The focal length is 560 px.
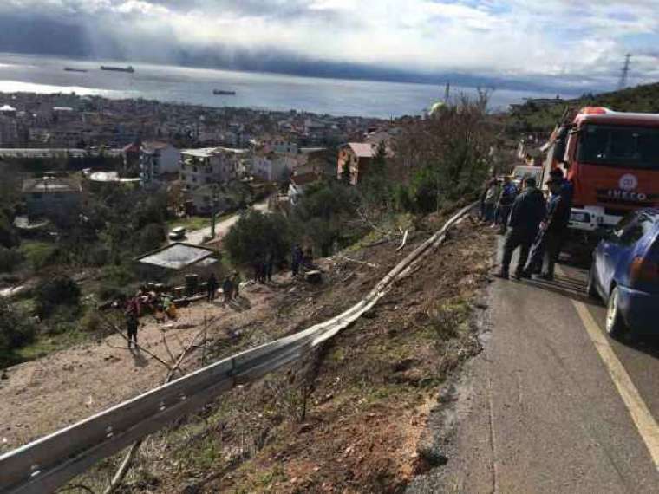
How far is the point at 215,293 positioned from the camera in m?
20.6

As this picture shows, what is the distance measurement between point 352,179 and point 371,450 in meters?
51.2

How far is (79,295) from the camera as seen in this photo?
1005 inches

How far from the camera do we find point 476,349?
5387mm

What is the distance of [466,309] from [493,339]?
0.83 metres

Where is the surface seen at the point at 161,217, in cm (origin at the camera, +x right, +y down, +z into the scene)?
(-1600, -285, 5316)

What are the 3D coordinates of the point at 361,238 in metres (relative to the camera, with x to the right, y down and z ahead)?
(1.17, -0.30, 20.61)

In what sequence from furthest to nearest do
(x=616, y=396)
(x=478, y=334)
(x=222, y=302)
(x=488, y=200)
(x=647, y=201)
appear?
(x=222, y=302) > (x=488, y=200) > (x=647, y=201) > (x=478, y=334) > (x=616, y=396)

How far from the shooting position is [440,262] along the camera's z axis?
9.33 m

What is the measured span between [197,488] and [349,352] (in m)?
2.21

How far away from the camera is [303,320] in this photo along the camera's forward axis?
970 centimetres

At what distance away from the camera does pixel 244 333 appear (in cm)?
1217

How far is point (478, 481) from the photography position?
3.41 metres

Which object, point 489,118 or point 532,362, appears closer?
point 532,362

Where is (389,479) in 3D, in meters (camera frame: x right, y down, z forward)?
(0.37, 1.43, 3.43)

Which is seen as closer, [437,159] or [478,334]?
[478,334]

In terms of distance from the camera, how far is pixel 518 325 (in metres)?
6.21

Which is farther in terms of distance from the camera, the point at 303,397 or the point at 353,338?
the point at 353,338

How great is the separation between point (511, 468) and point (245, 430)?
8.62 feet

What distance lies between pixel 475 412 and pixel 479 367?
84 centimetres

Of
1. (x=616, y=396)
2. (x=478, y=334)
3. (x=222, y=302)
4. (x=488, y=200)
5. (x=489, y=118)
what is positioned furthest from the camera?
(x=489, y=118)

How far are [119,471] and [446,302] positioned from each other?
4.04 m

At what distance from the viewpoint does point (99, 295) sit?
25.8 metres
